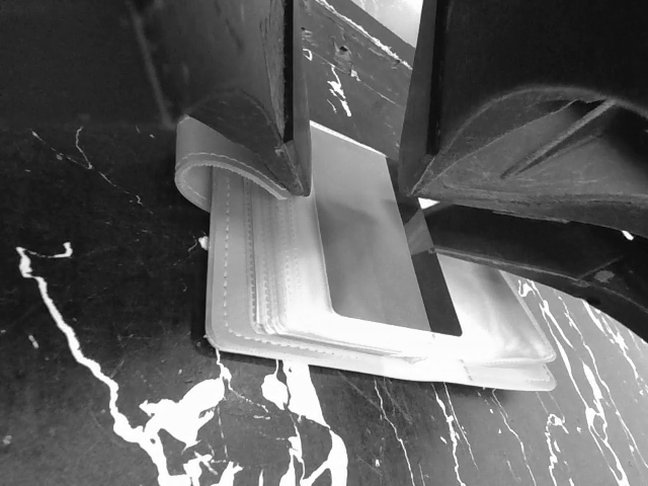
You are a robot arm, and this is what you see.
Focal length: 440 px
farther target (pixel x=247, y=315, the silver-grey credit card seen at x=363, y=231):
The silver-grey credit card seen at x=363, y=231
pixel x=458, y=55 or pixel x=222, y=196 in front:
Pixel x=458, y=55
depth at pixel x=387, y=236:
160 mm
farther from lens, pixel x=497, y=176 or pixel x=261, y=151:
Pixel x=497, y=176
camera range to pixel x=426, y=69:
105 mm
